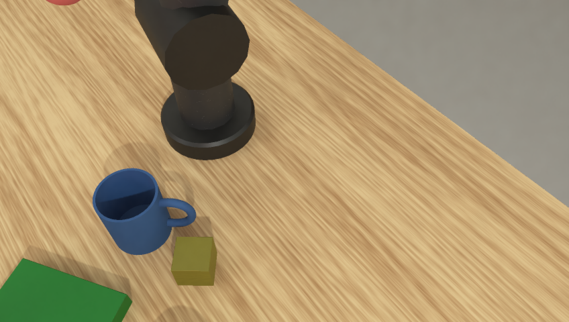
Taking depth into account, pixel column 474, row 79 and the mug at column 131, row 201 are 141 cm apart.
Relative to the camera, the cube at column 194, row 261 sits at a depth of 50 cm.
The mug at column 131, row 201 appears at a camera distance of 58 cm.
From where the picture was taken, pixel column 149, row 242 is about 54 cm away.
